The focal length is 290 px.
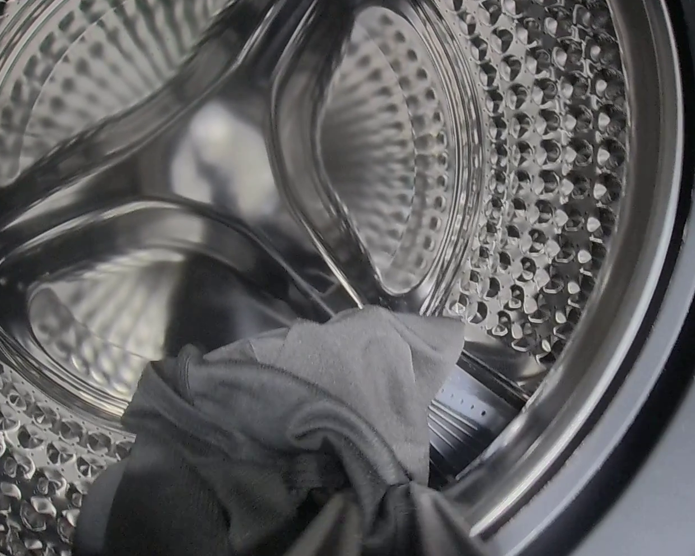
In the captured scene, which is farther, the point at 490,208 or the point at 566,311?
the point at 490,208

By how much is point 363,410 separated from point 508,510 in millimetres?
66

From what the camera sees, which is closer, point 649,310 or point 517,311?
point 649,310

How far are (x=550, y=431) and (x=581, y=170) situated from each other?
0.196m

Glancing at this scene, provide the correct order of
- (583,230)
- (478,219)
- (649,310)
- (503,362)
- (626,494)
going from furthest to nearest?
(478,219) > (503,362) > (583,230) > (649,310) > (626,494)

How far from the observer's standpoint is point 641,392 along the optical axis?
0.068 metres

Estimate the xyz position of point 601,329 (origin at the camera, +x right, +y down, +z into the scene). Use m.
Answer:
(0.106, 0.017, 0.094)

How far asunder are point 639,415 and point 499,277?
0.194m

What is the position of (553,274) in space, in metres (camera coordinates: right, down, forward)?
(0.164, -0.009, 0.201)

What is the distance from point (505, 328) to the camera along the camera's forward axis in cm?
23.2

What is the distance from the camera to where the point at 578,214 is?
0.599ft

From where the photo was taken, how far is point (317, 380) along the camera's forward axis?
103mm

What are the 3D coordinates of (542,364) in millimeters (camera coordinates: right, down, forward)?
(155, 64, 193)

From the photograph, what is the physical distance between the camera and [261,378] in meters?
0.101

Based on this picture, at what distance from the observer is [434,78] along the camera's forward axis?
0.277 meters

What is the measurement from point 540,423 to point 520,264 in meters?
0.171

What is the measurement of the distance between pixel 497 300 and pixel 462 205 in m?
0.114

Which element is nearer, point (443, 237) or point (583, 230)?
point (583, 230)

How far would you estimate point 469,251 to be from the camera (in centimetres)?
28.9

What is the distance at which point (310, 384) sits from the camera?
0.326 ft

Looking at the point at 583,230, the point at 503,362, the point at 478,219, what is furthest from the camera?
the point at 478,219

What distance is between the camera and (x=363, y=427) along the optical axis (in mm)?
85

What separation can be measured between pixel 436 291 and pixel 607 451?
250mm
